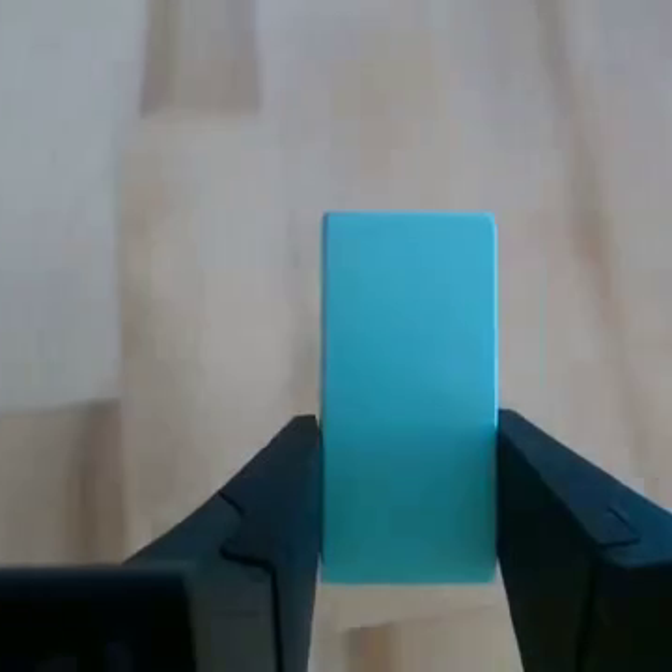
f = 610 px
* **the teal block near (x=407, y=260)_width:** 0.027 m
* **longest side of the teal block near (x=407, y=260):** 0.057 m
